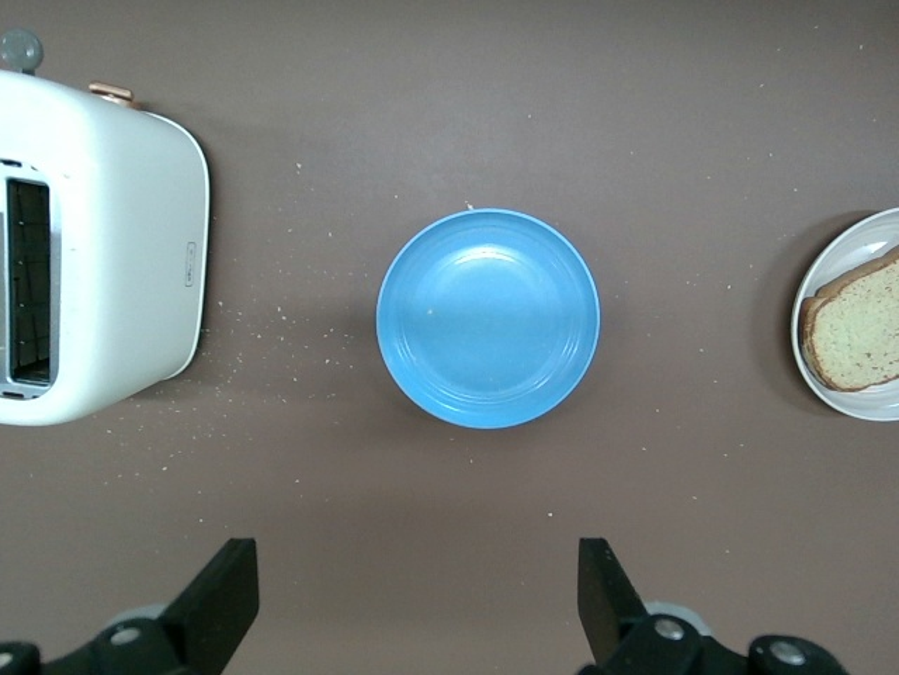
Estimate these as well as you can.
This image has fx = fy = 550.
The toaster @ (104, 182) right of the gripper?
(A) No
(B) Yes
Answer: (A)
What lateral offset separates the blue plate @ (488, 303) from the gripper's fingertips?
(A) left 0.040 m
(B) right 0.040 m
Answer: (B)
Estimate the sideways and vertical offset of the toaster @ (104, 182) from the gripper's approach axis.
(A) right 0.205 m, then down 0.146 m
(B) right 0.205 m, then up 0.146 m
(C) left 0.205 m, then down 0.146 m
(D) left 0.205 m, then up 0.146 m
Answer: (D)
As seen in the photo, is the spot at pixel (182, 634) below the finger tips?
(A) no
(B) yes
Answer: (B)
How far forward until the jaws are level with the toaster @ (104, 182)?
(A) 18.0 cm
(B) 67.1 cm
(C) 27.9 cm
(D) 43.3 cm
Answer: (A)
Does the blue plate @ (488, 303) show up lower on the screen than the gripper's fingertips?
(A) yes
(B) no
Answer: (B)
